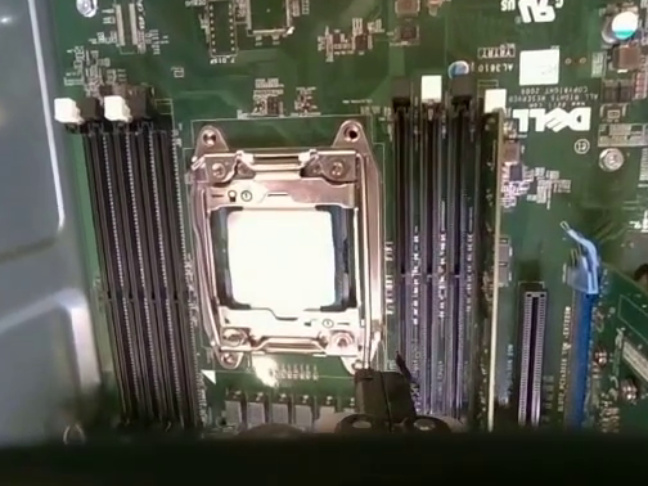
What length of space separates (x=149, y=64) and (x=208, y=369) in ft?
0.424

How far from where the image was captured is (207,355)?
224 millimetres

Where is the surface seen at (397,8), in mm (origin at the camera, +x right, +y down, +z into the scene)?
(26, -83, 176)

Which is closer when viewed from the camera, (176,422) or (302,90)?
(302,90)

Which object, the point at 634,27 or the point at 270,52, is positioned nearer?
the point at 634,27

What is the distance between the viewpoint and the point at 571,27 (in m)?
0.169

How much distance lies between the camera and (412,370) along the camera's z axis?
0.208m

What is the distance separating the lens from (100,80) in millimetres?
203

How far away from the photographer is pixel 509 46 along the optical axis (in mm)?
174

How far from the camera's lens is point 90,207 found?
0.699ft

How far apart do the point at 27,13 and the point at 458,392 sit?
22.5cm

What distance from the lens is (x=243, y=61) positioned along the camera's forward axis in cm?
19.1

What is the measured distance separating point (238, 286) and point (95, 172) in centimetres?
7.4

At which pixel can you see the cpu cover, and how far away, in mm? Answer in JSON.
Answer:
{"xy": [214, 256], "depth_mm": 206}

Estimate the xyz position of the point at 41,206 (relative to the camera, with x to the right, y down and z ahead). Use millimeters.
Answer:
(-111, -14, 202)

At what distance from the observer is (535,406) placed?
20.2 centimetres

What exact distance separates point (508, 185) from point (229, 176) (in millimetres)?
105

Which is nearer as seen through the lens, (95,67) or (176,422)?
(95,67)
